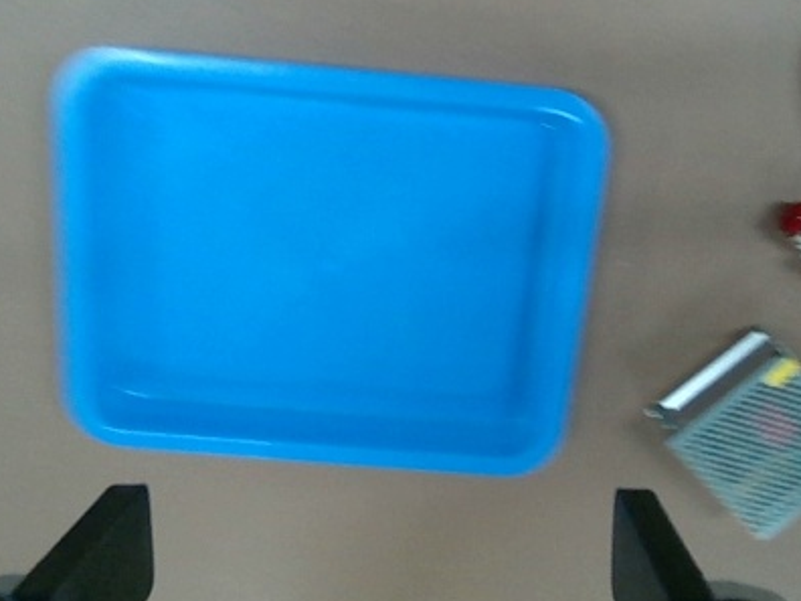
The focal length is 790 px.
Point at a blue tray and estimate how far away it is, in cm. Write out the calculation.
Position in the image: (328, 266)
Edges: (59, 240), (587, 290)
Size in the image = sqrt((587 - 59)^2 + (290 - 240)^2) = 530 px
Actual size: about 33.8 cm
Distance from the camera = focal length * actual size / size in the image = 790 * 33.8 / 530 = 50.4 cm
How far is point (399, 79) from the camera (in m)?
0.465
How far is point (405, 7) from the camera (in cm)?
48.1
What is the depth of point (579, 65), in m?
0.494
